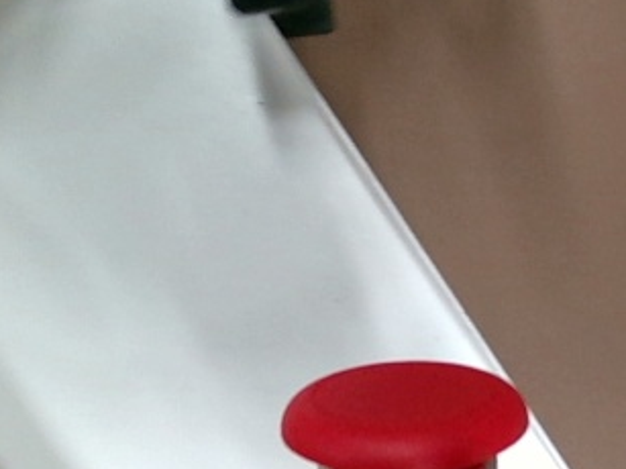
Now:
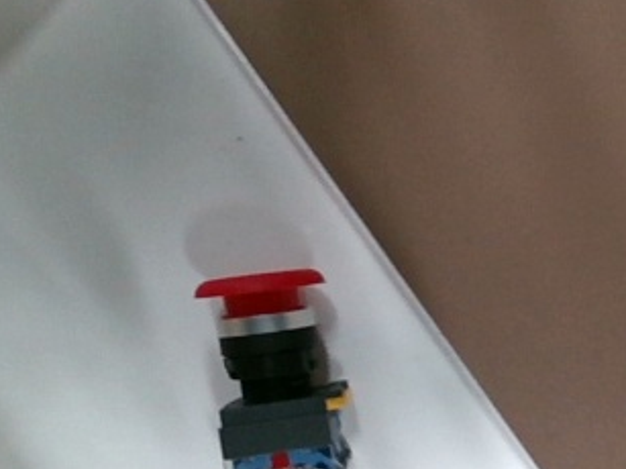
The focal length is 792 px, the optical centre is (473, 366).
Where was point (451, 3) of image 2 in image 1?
out of view
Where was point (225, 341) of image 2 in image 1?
moved
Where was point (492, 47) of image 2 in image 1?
[506, 25]
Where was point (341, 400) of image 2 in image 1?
moved
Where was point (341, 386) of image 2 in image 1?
moved
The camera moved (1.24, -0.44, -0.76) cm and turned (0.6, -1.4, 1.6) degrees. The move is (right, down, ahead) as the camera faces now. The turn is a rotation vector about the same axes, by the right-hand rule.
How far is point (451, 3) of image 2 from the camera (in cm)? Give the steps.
Same point in image 1: out of view, so can't triangulate
Depth by eye ~ 40.9 cm
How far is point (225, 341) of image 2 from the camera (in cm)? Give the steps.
Same point in image 1: it moved, so can't triangulate
Depth by eye ~ 24.1 cm
